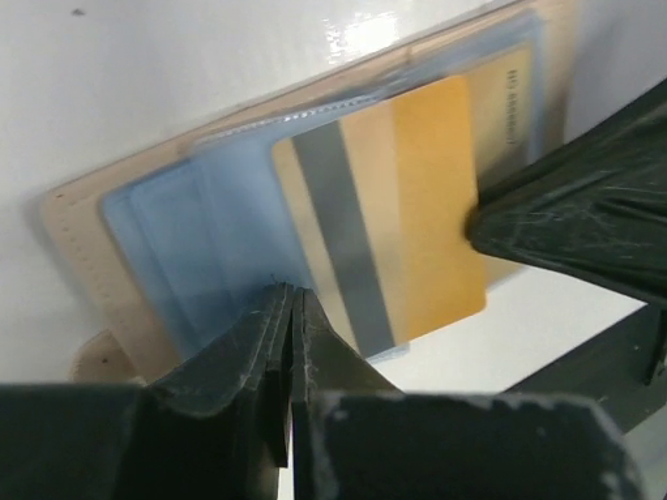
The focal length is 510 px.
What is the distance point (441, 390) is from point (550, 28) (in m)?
0.154

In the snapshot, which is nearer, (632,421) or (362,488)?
(362,488)

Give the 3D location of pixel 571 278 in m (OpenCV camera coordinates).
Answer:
(0.111, 0.013, 0.244)

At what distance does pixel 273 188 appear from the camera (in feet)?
0.434

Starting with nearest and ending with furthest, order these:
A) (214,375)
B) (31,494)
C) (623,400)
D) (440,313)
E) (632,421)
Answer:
(31,494) → (214,375) → (440,313) → (623,400) → (632,421)

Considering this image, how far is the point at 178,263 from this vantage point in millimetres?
129

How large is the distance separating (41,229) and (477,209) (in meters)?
0.121

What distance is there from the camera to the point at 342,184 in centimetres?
13.9

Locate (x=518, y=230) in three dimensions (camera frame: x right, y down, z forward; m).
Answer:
(0.054, -0.006, 0.152)

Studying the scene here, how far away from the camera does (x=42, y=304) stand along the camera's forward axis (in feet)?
0.398

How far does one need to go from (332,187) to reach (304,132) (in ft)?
0.058

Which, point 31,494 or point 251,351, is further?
point 251,351

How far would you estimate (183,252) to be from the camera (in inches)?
5.07

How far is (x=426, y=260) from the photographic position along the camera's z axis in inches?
6.42

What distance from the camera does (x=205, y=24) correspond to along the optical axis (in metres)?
0.110

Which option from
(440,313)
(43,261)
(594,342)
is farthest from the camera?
(594,342)

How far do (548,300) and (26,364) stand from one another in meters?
0.214

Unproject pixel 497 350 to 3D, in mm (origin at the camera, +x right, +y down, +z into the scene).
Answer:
(76, 47, 243)

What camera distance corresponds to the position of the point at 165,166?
0.390ft

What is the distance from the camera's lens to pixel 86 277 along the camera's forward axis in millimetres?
121

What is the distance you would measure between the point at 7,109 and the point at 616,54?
0.192 meters

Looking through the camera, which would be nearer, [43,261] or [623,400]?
[43,261]

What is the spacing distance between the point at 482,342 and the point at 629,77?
121 mm
